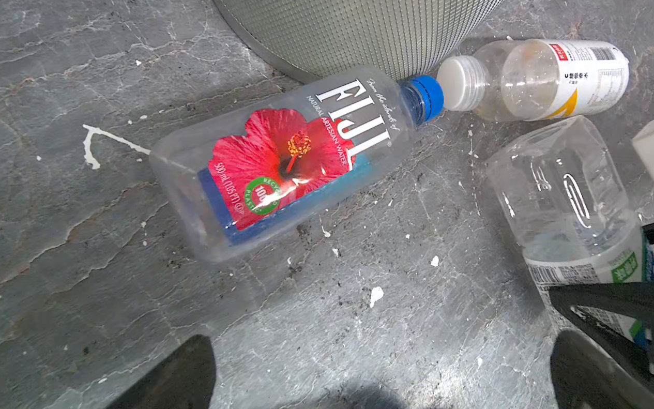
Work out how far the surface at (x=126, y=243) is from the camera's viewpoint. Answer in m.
0.210 m

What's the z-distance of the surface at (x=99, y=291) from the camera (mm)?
204 mm

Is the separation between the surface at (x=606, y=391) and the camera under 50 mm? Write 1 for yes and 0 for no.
0

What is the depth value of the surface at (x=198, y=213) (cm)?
16.3 cm

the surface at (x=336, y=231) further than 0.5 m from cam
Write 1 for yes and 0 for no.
0

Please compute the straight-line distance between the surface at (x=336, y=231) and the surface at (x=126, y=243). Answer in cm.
11.6 cm

